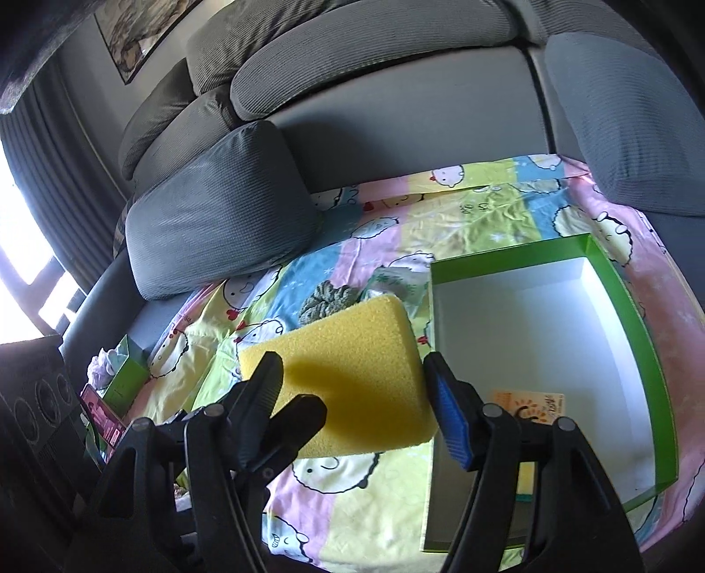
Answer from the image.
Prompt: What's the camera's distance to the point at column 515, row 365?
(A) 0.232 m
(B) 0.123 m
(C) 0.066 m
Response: A

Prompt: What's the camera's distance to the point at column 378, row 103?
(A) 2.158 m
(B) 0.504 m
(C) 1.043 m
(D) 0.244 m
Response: B

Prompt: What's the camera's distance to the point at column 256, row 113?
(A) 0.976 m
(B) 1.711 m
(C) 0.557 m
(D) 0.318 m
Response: C

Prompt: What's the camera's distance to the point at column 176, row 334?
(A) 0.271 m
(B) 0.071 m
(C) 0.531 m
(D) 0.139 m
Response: C

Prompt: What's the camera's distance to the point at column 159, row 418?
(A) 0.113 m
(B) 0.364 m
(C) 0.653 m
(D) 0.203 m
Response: B

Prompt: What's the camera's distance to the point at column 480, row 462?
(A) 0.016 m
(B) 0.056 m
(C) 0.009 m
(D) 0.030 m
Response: B

